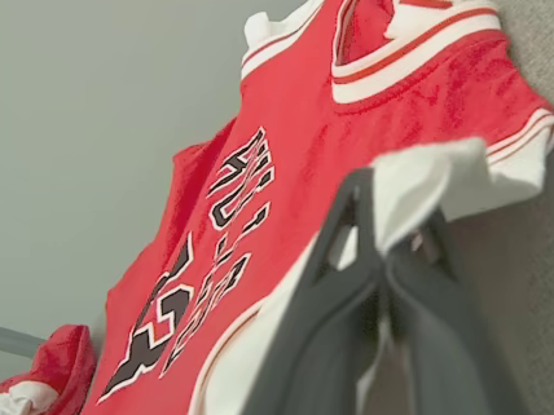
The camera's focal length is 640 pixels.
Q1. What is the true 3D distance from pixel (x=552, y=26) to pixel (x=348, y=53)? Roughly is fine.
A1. Estimated: 12 centimeters.

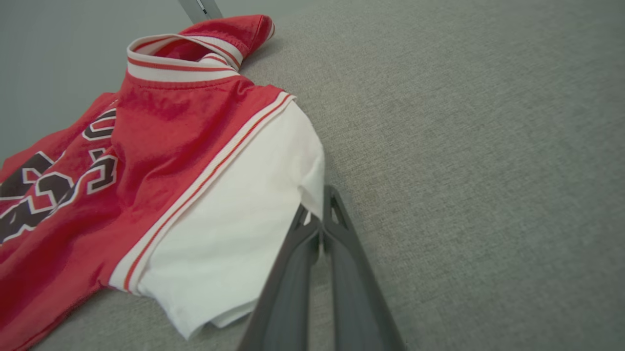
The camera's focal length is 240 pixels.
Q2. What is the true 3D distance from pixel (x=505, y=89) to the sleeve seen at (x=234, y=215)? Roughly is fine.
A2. Estimated: 17 centimeters.

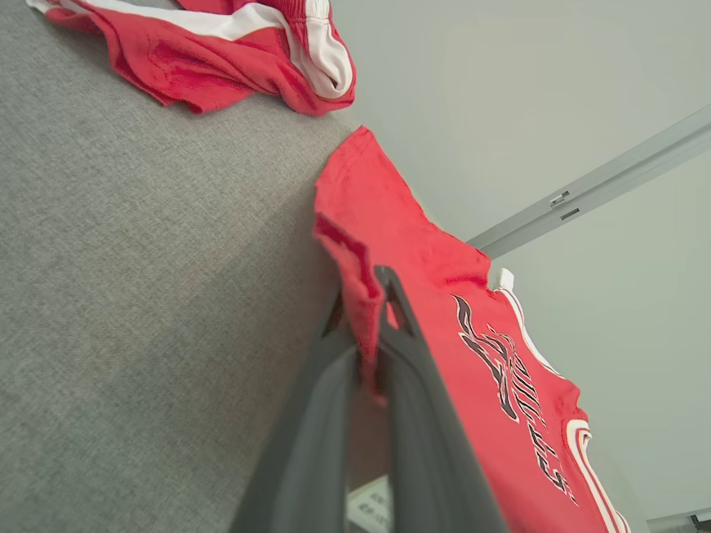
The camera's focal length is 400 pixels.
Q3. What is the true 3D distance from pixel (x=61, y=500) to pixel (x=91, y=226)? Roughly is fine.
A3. Estimated: 9 centimeters.

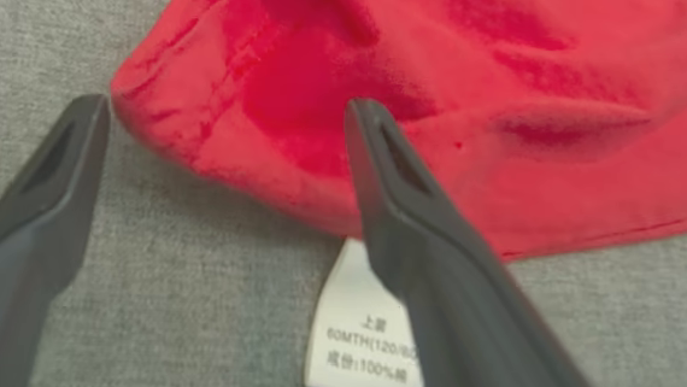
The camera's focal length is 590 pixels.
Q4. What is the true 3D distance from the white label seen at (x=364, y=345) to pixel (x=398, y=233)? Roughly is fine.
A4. Estimated: 5 centimeters.

